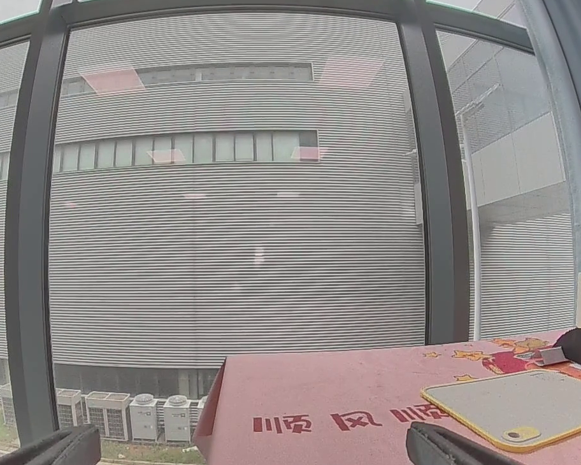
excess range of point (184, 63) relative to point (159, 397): 16.2 cm
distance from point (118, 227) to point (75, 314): 35.4 cm
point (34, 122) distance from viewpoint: 93.2 cm
